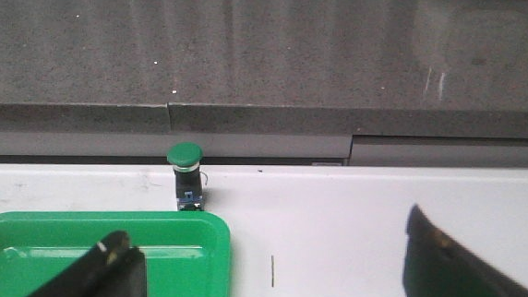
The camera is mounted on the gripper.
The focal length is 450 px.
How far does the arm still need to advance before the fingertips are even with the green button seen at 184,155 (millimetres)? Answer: The green button seen at 184,155: 354 mm.
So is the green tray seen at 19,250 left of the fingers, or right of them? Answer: The answer is left.
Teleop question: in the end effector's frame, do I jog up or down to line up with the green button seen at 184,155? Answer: It's down.
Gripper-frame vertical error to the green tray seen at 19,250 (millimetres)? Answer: It's 205 mm down in the gripper's frame.
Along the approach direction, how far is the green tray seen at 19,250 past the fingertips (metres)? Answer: Around 0.301 m to go.
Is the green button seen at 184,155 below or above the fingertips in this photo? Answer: The green button seen at 184,155 appears above the fingertips in the photo.
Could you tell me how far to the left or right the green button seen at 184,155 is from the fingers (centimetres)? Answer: Best guess: 9.0 cm to the left.
